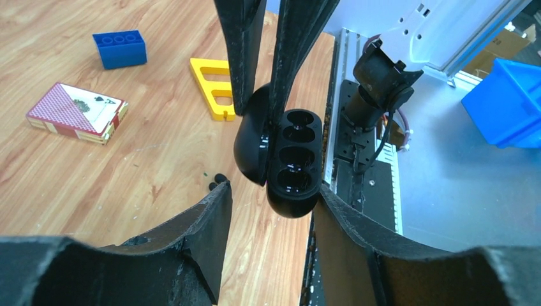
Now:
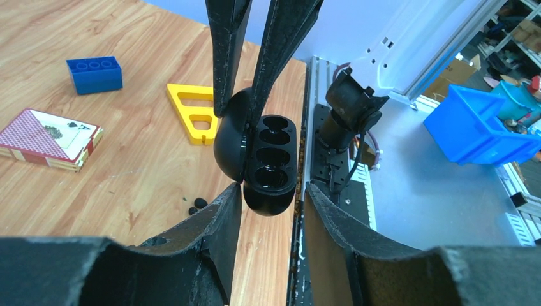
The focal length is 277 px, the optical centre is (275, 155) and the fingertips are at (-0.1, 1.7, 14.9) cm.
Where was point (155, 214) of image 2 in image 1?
[176, 188]
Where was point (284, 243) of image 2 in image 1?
[304, 221]
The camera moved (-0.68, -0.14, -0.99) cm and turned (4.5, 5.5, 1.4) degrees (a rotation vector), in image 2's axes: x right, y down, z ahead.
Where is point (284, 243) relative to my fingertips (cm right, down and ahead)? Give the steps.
Same point in image 1: (304, 221)
Lens distortion: small
Without the rotation = (304, 221) rotated by (-4.5, -5.5, -1.4) degrees = (280, 244)
Disparity in x = 280 - 284 = -4 px, too small to triangulate
Depth ≈ 37.7 cm
Right of the camera = (x - centre x) · depth / focal length = (284 - 275) · 37.7 / 277 = 1.2 cm
Down from the camera = (y - centre y) · depth / focal length = (243 - 155) · 37.7 / 277 = 12.0 cm
From the fingertips = (right, down, depth) - fingertips = (1.2, 12.0, 37.7) - (-0.1, 1.7, 14.9) = (1.3, 10.3, 22.8) cm
Between the fingers? no
